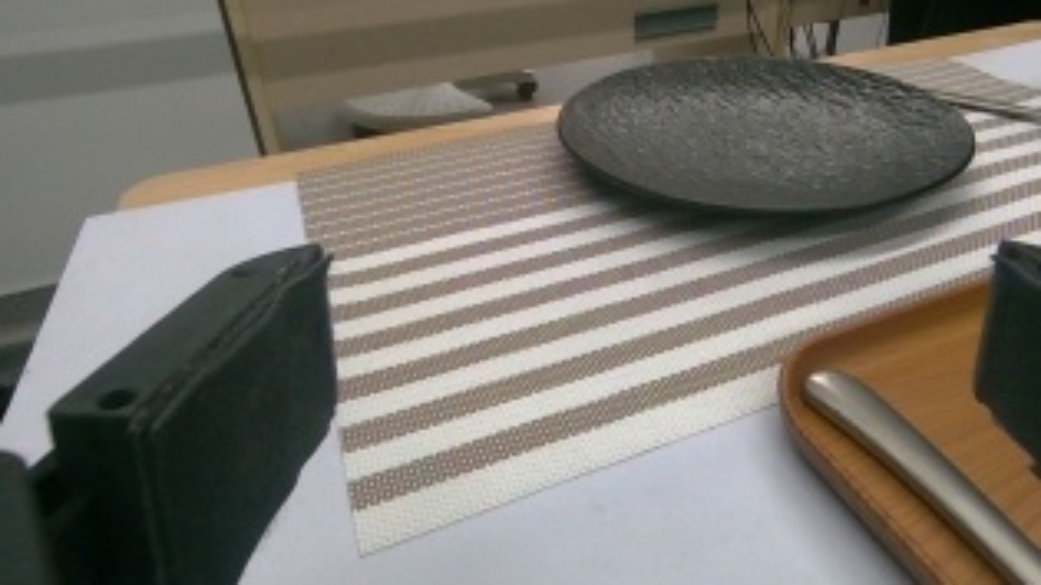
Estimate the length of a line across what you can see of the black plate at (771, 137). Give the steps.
Actual size ≈ 19.7 cm
Opposite edges: (559, 119), (974, 151)
Size in pixels = √((974 − 559)² + (151 − 119)²) = 416 px
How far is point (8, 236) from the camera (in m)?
1.238
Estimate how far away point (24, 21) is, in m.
1.116
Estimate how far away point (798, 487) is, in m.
0.195
